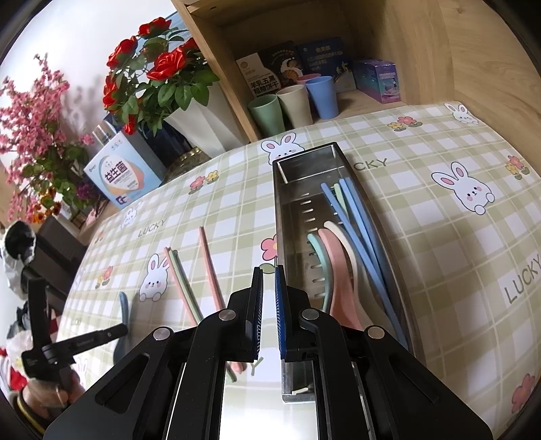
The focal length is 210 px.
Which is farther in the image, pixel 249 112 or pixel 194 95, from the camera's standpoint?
pixel 249 112

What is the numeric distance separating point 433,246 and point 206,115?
17.90 inches

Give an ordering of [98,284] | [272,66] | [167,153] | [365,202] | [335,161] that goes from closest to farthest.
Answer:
[365,202]
[335,161]
[98,284]
[272,66]
[167,153]

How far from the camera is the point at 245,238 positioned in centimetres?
27.1

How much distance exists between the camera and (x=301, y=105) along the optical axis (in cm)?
42.3

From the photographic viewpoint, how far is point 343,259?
178 millimetres

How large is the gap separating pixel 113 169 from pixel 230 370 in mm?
704

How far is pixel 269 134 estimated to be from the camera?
1.495ft

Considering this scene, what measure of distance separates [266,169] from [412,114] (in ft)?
1.116

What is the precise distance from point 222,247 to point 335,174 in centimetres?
18.9

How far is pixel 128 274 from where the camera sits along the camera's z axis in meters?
0.331

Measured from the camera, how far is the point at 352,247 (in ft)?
0.586

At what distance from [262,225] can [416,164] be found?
24.1 cm

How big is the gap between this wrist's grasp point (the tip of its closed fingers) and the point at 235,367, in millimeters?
109

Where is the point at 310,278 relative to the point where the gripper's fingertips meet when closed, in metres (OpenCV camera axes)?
(0.042, 0.017, 0.070)

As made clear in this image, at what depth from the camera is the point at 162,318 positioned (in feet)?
0.767

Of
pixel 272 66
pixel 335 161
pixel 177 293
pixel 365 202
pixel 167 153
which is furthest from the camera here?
pixel 167 153

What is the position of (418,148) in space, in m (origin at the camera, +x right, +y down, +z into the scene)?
(0.241, -0.122, 0.252)

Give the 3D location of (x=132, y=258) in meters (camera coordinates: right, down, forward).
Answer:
(-0.276, 0.068, 0.360)

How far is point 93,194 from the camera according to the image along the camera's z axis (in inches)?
32.21

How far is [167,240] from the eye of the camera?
34.4cm

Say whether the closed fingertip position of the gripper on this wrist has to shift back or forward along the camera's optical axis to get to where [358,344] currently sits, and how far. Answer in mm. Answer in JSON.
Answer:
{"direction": "back", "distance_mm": 65}

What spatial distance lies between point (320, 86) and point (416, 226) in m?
0.383

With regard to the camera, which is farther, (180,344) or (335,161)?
(335,161)

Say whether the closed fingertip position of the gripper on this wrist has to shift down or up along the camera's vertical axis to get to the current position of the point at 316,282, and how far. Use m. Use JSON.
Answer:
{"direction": "down", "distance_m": 0.020}

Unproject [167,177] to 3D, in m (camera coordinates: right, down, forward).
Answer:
(-0.328, -0.157, 0.624)

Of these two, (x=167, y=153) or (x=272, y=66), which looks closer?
(x=272, y=66)
